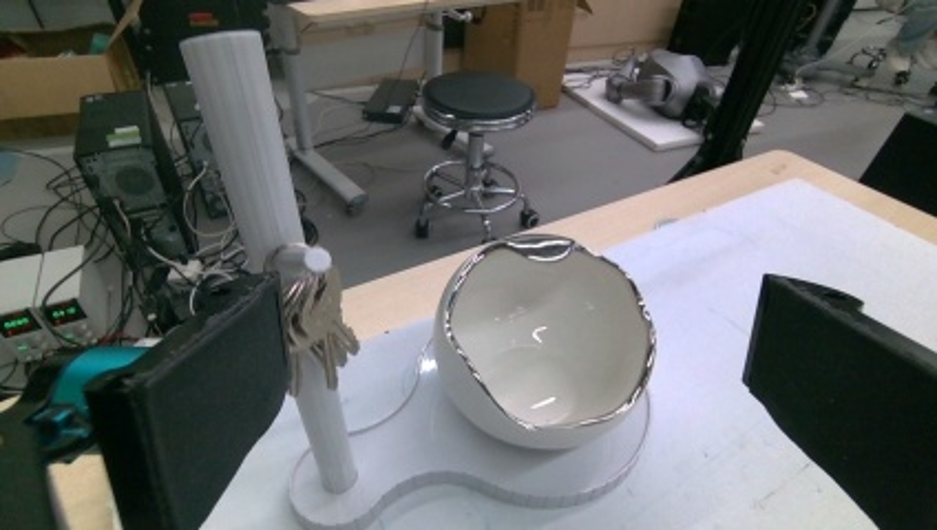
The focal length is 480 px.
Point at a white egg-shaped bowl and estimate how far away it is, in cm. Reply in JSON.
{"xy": [544, 345], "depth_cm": 34.9}
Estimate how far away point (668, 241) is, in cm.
50.8
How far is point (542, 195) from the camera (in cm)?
178.6
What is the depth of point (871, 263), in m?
0.502
